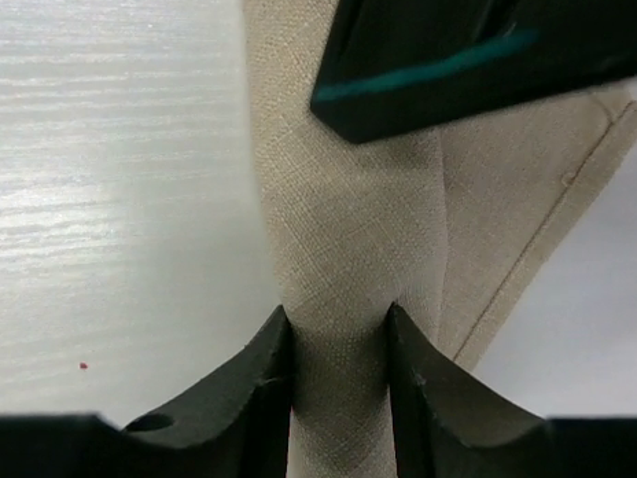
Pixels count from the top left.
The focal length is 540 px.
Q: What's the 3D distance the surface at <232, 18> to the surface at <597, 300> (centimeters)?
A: roughly 15.2cm
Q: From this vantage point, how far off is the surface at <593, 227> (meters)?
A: roughly 0.177m
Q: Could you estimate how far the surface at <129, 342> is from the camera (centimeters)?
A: roughly 15.2cm
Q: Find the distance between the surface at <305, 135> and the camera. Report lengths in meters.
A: roughly 0.121m
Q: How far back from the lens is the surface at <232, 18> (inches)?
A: roughly 5.4in
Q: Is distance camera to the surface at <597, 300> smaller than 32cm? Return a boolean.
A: true
